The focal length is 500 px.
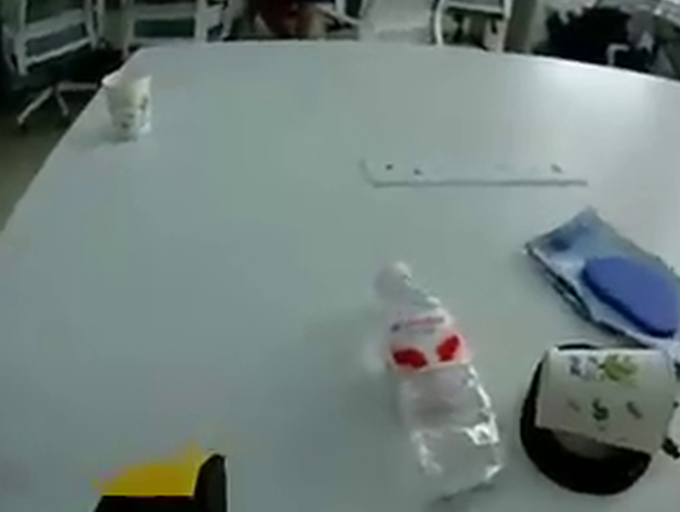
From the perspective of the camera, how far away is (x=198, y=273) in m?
0.440

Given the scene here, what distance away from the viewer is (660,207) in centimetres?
55.7

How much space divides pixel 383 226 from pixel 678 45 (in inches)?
107.13

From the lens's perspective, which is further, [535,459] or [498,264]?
[498,264]

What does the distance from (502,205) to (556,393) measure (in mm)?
305

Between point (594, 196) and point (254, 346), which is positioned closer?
point (254, 346)

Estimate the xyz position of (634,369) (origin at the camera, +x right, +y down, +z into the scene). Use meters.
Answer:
(0.177, 0.073, 0.260)

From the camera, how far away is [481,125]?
0.711 meters

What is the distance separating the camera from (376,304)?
416 mm

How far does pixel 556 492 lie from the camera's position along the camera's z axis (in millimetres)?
277

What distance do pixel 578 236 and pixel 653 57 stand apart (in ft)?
8.758

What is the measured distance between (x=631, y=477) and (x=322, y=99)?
66.7 cm

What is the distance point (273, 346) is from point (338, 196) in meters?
0.217

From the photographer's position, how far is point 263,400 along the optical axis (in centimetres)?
34.2

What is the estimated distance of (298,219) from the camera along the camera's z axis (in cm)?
50.9

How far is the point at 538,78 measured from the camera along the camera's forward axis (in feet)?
3.061

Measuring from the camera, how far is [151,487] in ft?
0.317

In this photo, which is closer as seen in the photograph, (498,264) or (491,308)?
(491,308)

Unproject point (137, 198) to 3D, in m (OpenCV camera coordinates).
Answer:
(-0.236, -0.062, 0.532)

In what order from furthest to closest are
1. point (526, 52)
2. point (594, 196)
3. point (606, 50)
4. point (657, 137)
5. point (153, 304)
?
point (526, 52)
point (606, 50)
point (657, 137)
point (594, 196)
point (153, 304)

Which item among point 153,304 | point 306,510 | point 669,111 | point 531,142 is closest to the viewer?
point 306,510

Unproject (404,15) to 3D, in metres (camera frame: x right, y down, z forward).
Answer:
(0.243, -1.111, 2.107)

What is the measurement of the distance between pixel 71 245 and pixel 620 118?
0.905 metres
